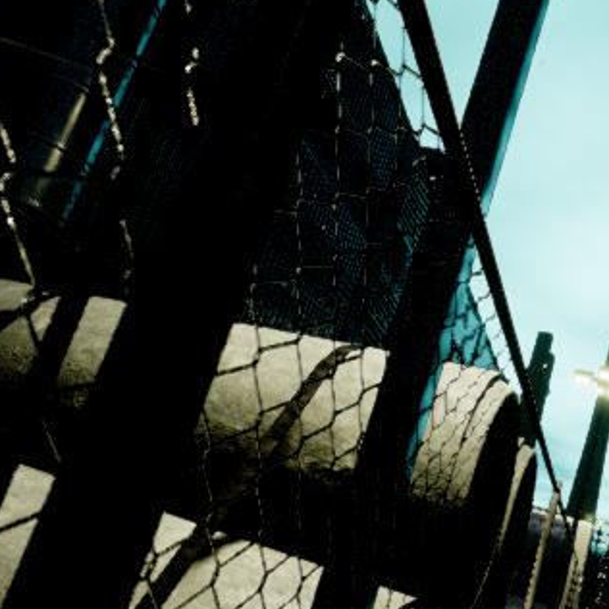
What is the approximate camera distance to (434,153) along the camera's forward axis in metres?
23.0

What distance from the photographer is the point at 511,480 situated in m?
5.13

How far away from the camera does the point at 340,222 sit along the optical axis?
18186 millimetres

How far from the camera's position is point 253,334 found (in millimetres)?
5198

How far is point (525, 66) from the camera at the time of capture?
2873 millimetres

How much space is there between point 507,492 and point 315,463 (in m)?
2.16

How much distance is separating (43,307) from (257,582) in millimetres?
3770

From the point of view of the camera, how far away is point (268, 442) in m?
4.00

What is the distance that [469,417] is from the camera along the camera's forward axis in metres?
3.84

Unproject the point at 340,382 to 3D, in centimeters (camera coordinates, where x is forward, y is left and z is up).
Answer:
(438, -28, -58)

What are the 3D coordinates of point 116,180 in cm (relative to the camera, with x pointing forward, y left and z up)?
(59, 16, 10)

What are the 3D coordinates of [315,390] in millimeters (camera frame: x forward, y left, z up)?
(4339, -96, -633)

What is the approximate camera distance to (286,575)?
11.1 ft

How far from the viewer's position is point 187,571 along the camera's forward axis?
134 inches
